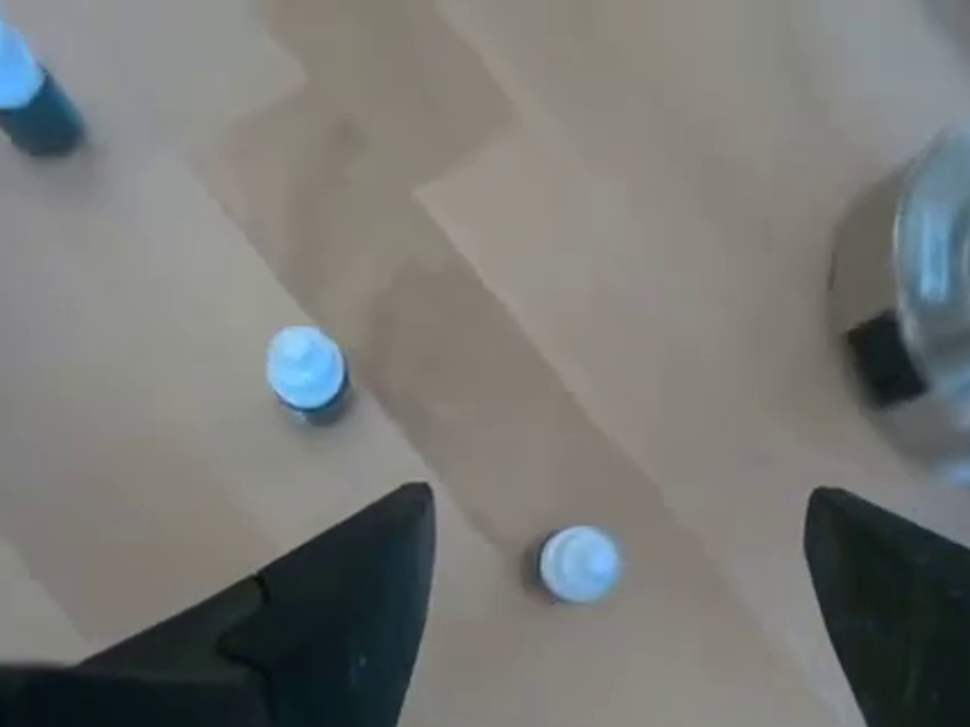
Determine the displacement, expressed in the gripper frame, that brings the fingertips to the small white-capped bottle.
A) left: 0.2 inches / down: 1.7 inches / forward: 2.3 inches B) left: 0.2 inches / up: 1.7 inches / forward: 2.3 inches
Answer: A) left: 0.2 inches / down: 1.7 inches / forward: 2.3 inches
